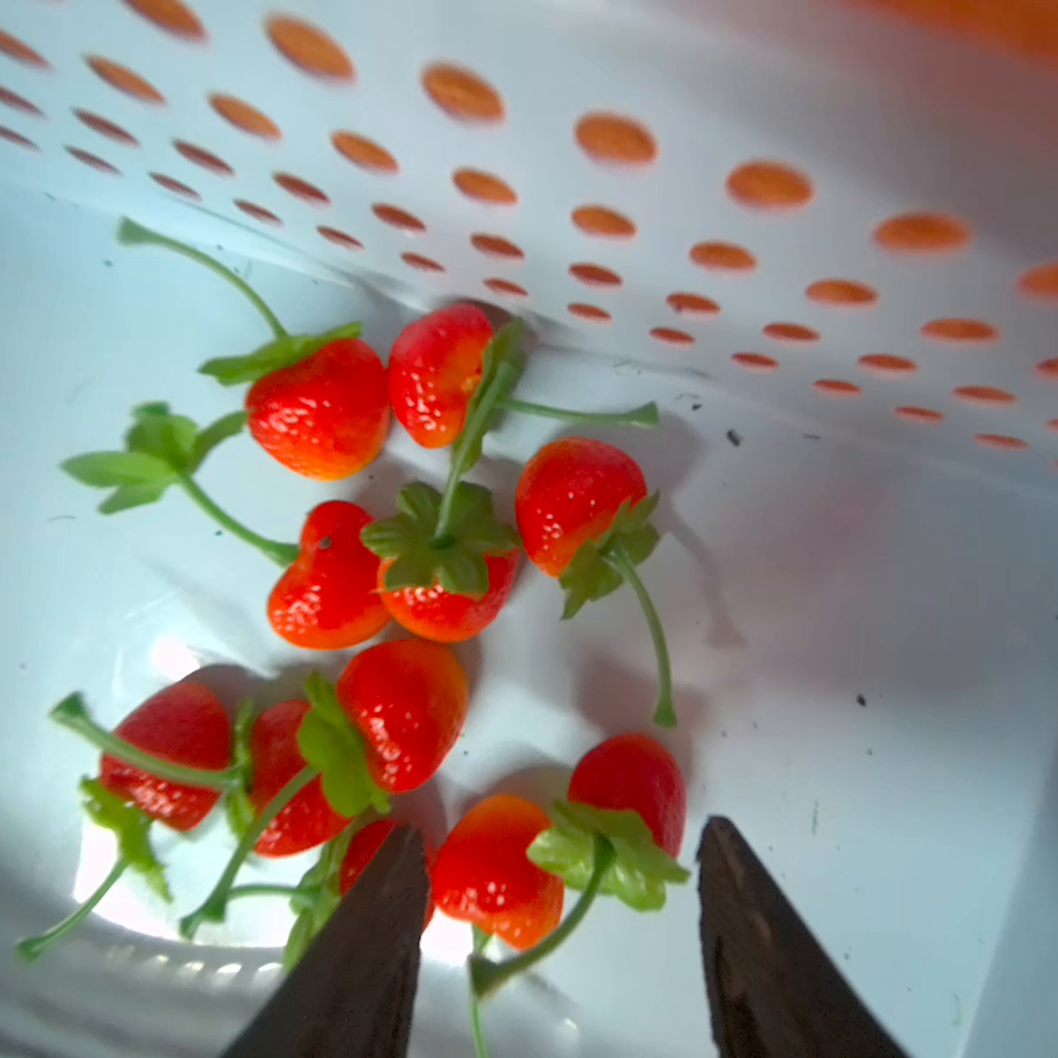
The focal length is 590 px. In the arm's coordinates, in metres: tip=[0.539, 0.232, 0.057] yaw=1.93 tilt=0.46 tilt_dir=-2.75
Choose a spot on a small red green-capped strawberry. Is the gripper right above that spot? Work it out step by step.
Small red green-capped strawberry: at (491, 890)
Where the gripper would land: (572, 800)
Offset right in the image ~ -0.016 m
Offset up in the image ~ -0.016 m
Image right, in the arm's axes = (cos(yaw), sin(yaw)) = (cos(1.93), sin(1.93)) = (-0.352, 0.936)
Image up, in the arm's axes = (-sin(yaw), cos(yaw)) = (-0.936, -0.352)
Move = offset right * image right + offset up * image up = -0.016 * (-0.352, 0.936) + (-0.016) * (-0.936, -0.352) = (0.021, -0.009) m
New position = tip + move = (0.539, 0.232) + (0.021, -0.009) = (0.560, 0.223) m
Length of the move = sqrt(0.021**2 + (-0.009)**2) = 0.023 m
Lined up (within 0.02 m)? 0.023 >= 0.02, so no
